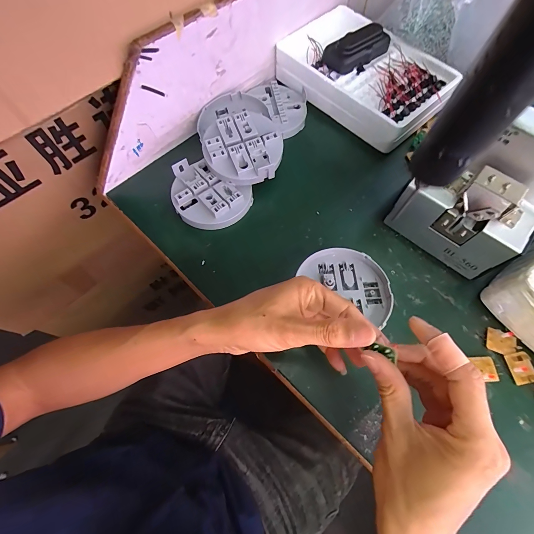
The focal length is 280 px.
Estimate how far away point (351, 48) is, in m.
0.41
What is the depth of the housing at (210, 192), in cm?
36.4
